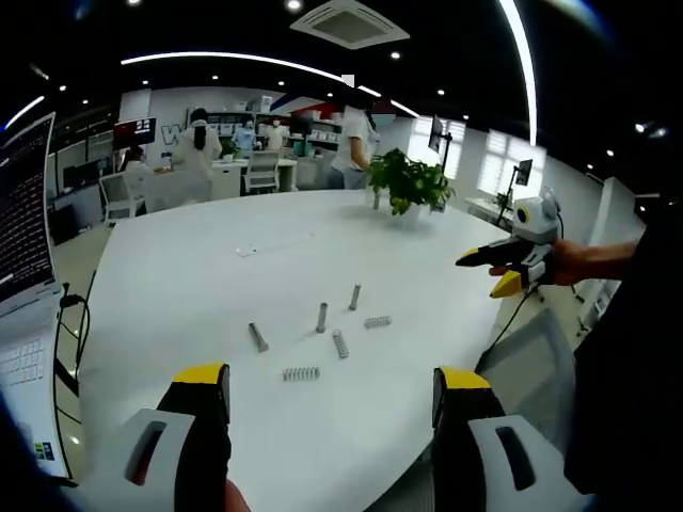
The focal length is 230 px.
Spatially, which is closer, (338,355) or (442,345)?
(338,355)

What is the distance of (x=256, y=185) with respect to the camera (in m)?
2.874

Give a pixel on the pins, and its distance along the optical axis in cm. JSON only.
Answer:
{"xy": [321, 316], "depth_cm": 36.0}

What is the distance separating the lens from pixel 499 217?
234.1 centimetres

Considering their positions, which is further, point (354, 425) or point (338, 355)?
point (338, 355)

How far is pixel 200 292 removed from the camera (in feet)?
1.336

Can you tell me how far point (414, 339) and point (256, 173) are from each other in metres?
3.061

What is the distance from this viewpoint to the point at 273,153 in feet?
9.189

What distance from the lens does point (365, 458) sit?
7.67 inches

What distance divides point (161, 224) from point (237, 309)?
61.7 centimetres

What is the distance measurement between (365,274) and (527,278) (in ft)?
1.274

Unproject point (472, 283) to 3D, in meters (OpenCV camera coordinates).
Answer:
(0.424, 0.054, 0.612)

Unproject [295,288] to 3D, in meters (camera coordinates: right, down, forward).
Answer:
(-0.088, 0.049, 0.475)

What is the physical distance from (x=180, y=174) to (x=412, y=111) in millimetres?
6355

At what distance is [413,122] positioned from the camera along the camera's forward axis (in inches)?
205.65

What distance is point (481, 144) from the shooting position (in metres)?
4.149

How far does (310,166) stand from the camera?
3.164 meters

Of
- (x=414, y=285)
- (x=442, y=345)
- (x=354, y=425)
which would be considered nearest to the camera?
(x=354, y=425)
